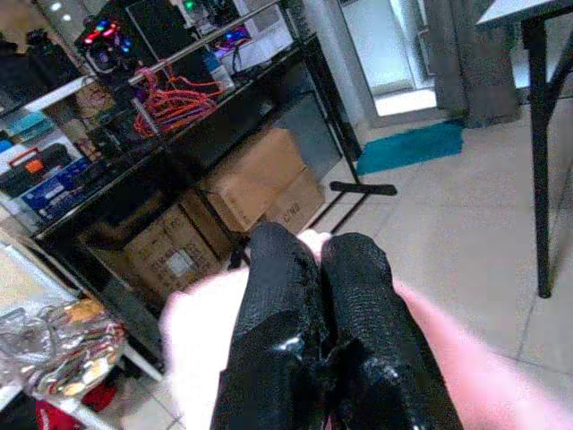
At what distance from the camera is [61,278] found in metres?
1.40

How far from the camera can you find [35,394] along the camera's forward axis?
110.1 centimetres

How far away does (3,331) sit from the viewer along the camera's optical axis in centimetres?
123.5

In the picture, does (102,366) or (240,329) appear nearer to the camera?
(240,329)

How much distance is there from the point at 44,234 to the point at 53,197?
1.233 ft

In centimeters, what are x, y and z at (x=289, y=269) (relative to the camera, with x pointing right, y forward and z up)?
(0.0, 6.8, -1.1)

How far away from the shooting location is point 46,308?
1355mm

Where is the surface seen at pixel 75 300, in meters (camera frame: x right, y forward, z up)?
(-0.793, 1.352, -0.336)

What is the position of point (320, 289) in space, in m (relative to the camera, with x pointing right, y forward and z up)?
(0.006, 0.069, -0.015)

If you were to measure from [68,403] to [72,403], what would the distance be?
0.01 m

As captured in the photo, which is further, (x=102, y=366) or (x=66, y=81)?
(x=66, y=81)

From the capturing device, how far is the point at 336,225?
62.51 inches

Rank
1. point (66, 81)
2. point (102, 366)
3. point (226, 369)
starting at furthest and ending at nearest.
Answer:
point (66, 81) > point (102, 366) > point (226, 369)

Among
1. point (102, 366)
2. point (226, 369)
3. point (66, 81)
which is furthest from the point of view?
point (66, 81)

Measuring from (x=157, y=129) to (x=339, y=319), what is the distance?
1339 millimetres

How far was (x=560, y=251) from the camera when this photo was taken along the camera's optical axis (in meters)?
0.99

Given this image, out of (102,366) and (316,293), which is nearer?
(316,293)

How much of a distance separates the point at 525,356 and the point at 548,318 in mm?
118

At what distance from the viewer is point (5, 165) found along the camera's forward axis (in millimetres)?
1411

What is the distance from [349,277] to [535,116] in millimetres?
893

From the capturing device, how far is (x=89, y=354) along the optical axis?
1152 millimetres

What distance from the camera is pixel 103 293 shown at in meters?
1.18

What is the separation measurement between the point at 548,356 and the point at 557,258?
0.925 feet
